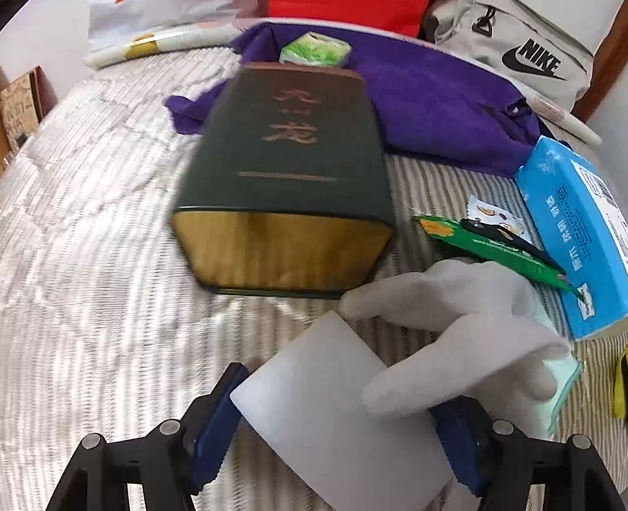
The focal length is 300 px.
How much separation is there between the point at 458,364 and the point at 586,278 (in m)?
0.151

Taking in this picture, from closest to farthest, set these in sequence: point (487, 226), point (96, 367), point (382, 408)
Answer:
point (382, 408) → point (96, 367) → point (487, 226)

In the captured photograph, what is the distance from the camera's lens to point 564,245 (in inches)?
6.19

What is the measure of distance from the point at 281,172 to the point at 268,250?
0.093 feet

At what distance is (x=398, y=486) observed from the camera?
75 millimetres

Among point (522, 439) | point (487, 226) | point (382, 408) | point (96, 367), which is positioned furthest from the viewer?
point (487, 226)

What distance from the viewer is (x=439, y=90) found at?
0.281 m

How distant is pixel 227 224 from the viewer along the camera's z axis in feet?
0.302

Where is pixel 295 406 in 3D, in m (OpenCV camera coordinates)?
(-0.007, 0.050, 0.089)

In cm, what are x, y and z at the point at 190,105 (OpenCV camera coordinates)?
(-8.5, -10.4, 17.0)

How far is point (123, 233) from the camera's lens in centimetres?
15.0

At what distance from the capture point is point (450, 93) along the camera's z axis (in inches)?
11.22

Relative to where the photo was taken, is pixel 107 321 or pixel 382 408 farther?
pixel 107 321

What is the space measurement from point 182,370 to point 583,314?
0.794ft

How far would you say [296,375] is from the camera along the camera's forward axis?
0.309ft

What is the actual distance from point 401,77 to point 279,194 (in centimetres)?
28.6

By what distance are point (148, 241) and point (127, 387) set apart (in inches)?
3.14

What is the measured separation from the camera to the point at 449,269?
10.6 cm

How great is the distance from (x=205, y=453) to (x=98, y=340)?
9.7 centimetres

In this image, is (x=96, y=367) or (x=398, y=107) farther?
(x=398, y=107)

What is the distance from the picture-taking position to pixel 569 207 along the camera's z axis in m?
0.152

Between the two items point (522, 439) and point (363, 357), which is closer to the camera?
point (522, 439)

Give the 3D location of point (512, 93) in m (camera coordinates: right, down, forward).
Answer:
(0.259, -0.232, 0.288)
